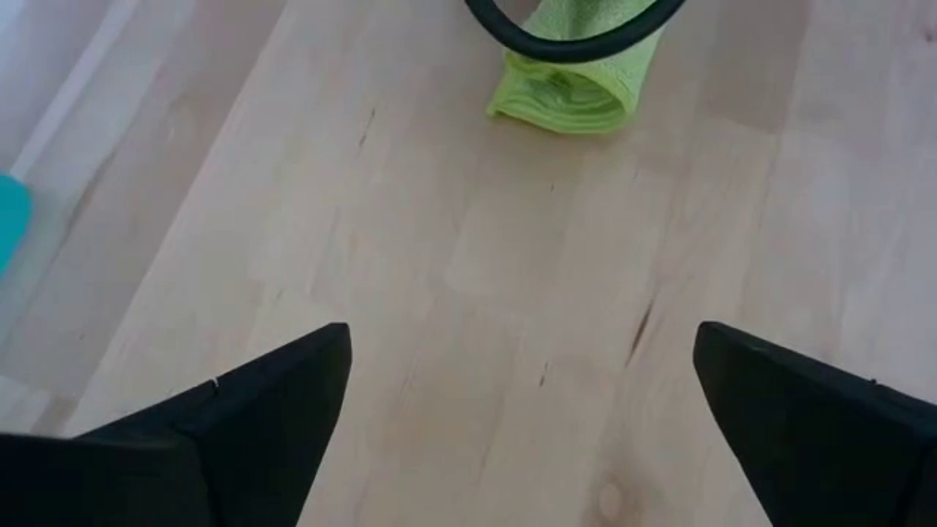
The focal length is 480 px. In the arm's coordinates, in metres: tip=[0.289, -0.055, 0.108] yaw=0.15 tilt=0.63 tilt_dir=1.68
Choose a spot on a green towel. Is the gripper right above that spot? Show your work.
Green towel: pixel (571, 97)
Going straight down, the gripper lands at: (488, 378)
Gap right in the image: about 0.040 m
Gap up in the image: about 0.133 m
Image right, in the arm's axes = (cos(yaw), sin(yaw)) = (cos(0.15), sin(0.15)) = (0.989, 0.149)
Image up, in the arm's axes = (-sin(yaw), cos(yaw)) = (-0.149, 0.989)
Move = gap right * image right + gap up * image up = 0.040 * (0.989, 0.149) + 0.133 * (-0.149, 0.989) = (0.020, 0.137) m
Target = tip + move = (0.289, -0.055) + (0.020, 0.137) = (0.309, 0.082) m
Length of the move = sqrt(0.020^2 + 0.137^2) = 0.138 m
Lined up (within 0.02 m)? 0.138 >= 0.02, so no
